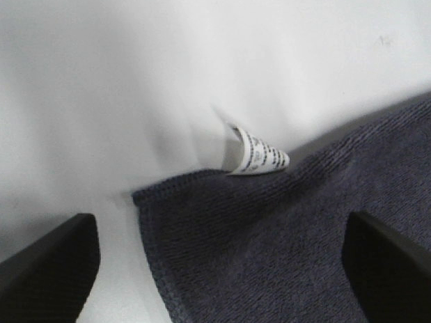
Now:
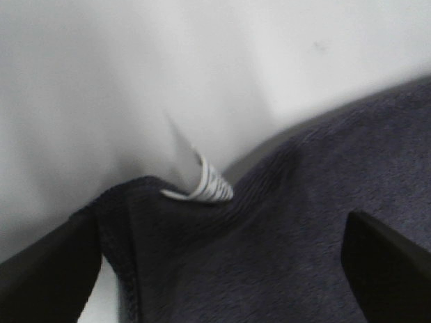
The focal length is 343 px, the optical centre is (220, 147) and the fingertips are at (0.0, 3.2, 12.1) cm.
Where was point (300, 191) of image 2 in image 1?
[368, 181]
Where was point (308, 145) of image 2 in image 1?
[378, 135]
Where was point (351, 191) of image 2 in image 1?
[415, 184]
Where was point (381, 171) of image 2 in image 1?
out of view
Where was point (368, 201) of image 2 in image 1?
out of view
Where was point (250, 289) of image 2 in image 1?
[320, 270]
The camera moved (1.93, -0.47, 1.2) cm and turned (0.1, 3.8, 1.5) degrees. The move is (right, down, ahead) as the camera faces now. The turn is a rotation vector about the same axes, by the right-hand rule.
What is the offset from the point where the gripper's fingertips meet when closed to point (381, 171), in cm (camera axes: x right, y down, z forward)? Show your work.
Match in image 1: out of view, so can't triangulate
Depth by eye ≈ 17.6 cm
Right of the camera = (x − centre x) × depth / focal length = (381 − 220) × 17.6 / 343 = 8.3 cm
Down from the camera = (y − centre y) × depth / focal length = (171 − 147) × 17.6 / 343 = 1.2 cm
Offset = (right, down, depth) − fingertips = (8.3, 1.2, 17.6) − (0.0, 3.2, 12.1) = (8.3, -2.0, 5.5) cm
Between the fingers? no
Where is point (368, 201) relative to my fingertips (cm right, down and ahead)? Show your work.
Match in image 1: out of view, so can't triangulate
Depth by eye ≈ 17.2 cm
Right of the camera = (x − centre x) × depth / focal length = (368 − 220) × 17.2 / 343 = 7.4 cm
Down from the camera = (y − centre y) × depth / focal length = (201 − 147) × 17.2 / 343 = 2.7 cm
Offset = (right, down, depth) − fingertips = (7.4, 2.7, 17.2) − (0.0, 3.2, 12.1) = (7.4, -0.5, 5.1) cm
Between the fingers? no
